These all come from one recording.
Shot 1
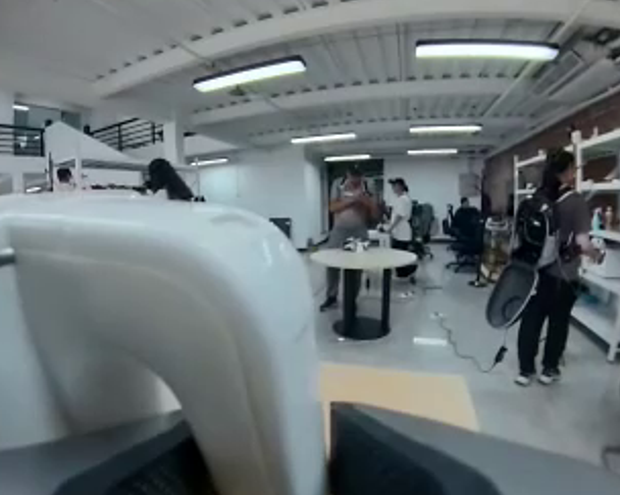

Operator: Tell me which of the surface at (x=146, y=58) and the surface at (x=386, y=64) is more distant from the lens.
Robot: the surface at (x=386, y=64)
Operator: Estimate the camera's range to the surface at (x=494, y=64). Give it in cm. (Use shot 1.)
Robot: 313 cm
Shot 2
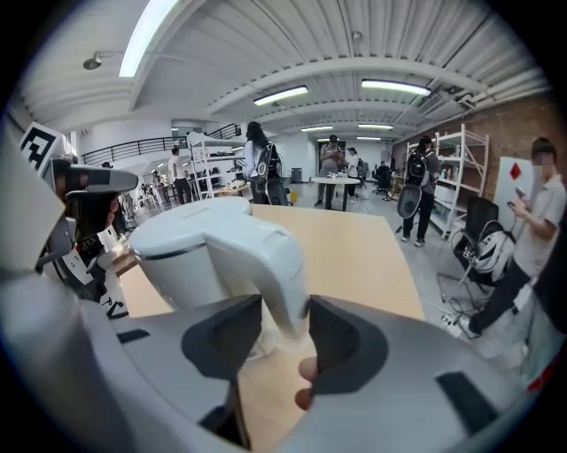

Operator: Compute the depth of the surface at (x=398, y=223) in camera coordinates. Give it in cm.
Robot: 221 cm
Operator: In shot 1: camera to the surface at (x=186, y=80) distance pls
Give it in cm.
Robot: 333 cm
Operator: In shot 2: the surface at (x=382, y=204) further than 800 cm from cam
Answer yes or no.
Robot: no
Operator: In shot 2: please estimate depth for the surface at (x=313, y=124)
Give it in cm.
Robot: 444 cm
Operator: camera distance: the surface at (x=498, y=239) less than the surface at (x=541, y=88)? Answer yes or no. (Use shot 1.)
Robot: no
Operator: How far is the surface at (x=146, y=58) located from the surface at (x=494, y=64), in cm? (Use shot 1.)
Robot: 396 cm
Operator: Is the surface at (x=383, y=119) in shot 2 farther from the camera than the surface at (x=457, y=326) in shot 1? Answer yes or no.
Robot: yes
